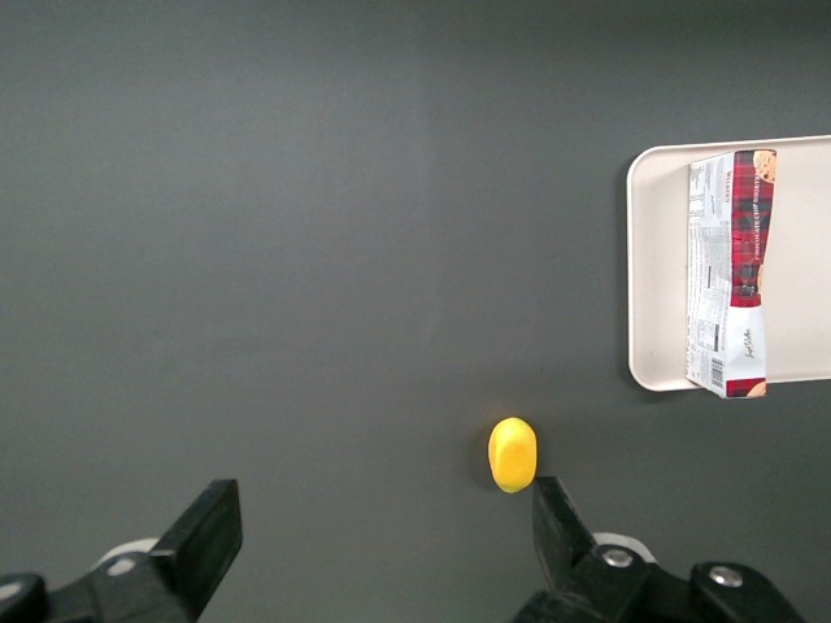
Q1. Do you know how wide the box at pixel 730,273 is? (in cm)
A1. 7.6 centimeters

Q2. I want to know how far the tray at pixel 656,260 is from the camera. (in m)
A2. 0.554 meters

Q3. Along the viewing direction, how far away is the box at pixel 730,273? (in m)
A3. 0.499 meters

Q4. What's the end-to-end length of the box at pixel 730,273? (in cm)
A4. 24.4 centimeters

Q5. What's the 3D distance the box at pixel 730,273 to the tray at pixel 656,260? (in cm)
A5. 7.6 centimeters

